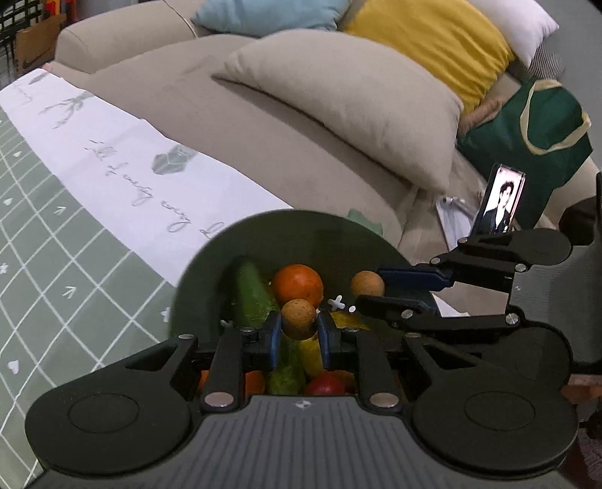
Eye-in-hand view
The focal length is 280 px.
[INFO] the small round tan fruit at x=298, y=318 camera range: 20 cm
[INFO] the beige sofa at x=211, y=113 camera range: 37 cm
[INFO] the cucumber at x=250, y=293 camera range: 19 cm
[INFO] the green colander bowl at x=301, y=233 camera range: 23 cm
[INFO] the spot at x=440, y=179 camera range: 36 cm
[INFO] the phone at x=502, y=199 camera range: 29 cm
